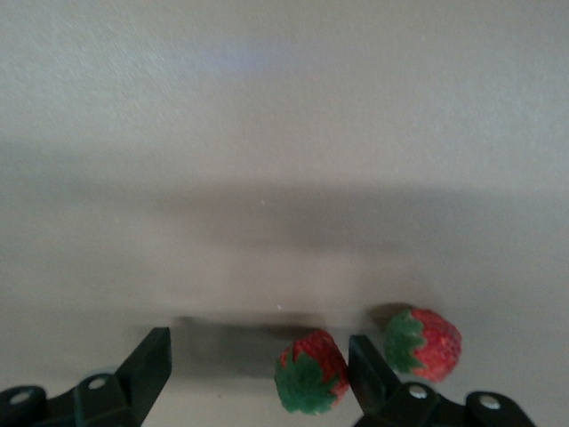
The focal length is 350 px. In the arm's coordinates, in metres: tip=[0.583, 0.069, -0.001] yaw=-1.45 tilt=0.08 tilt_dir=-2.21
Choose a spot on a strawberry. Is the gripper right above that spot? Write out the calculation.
Strawberry: at (310, 370)
Spot straight below the gripper: (264, 338)
Gap right in the picture: about 0.018 m
Gap up in the picture: about 0.000 m
Picture right, in the arm's axes = (cos(yaw), sin(yaw)) = (cos(-1.45), sin(-1.45)) = (0.121, -0.993)
Picture up, in the arm's axes = (-sin(yaw), cos(yaw)) = (0.993, 0.121)
Move = gap right * picture right + gap up * picture up = 0.018 * (0.121, -0.993) + 0.000 * (0.993, 0.121) = (0.002, -0.018) m
Target = tip + move = (0.583, 0.069) + (0.002, -0.018) = (0.585, 0.051) m
Length of the move = sqrt(0.002^2 + (-0.018)^2) = 0.018 m
Lined up (within 0.02 m)? 0.018 < 0.02, so yes
